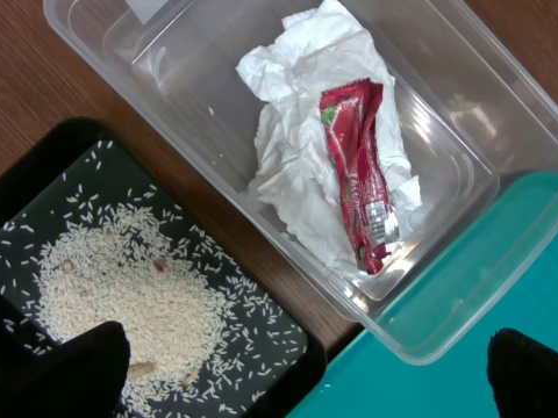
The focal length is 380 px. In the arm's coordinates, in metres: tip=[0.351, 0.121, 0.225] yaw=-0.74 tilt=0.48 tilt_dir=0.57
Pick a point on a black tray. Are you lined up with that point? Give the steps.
Black tray: pixel (23, 201)
Where the gripper would land: (273, 252)
Offset right in the image ≈ -0.198 m
Offset up in the image ≈ 0.042 m
Image right, in the arm's axes = (cos(yaw), sin(yaw)) = (cos(-0.74), sin(-0.74)) = (0.738, -0.674)
Image up, in the arm's axes = (-sin(yaw), cos(yaw)) = (0.674, 0.738)
Move = offset right × image right + offset up × image up = -0.198 × (0.738, -0.674) + 0.042 × (0.674, 0.738) = (-0.118, 0.164) m
Target = tip + move = (0.351, 0.121) + (-0.118, 0.164) = (0.233, 0.285) m
Length of the move = √((-0.118)² + 0.164²) = 0.202 m
Lined up (within 0.02 m)? 0.202 ≥ 0.02, so no
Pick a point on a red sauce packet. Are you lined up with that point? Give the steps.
Red sauce packet: pixel (349, 103)
Where the gripper would land: (273, 252)
Offset right in the image ≈ 0.051 m
Offset up in the image ≈ 0.113 m
Image right, in the arm's axes = (cos(yaw), sin(yaw)) = (cos(-0.74), sin(-0.74)) = (0.738, -0.674)
Image up, in the arm's axes = (-sin(yaw), cos(yaw)) = (0.674, 0.738)
Move = offset right × image right + offset up × image up = 0.051 × (0.738, -0.674) + 0.113 × (0.674, 0.738) = (0.114, 0.049) m
Target = tip + move = (0.351, 0.121) + (0.114, 0.049) = (0.465, 0.170) m
Length of the move = √(0.114² + 0.049²) = 0.124 m
Lined up (within 0.02 m)? 0.124 ≥ 0.02, so no
